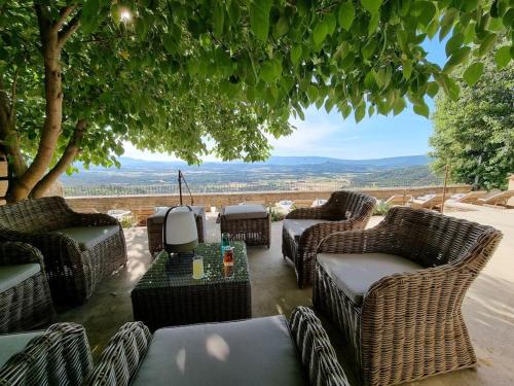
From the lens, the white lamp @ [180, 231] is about 91.8 in away.
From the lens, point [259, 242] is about 132.3 in away.
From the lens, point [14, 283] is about 85.3 in away.
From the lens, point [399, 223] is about 92.8 in away.
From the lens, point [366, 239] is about 92.3 in away.
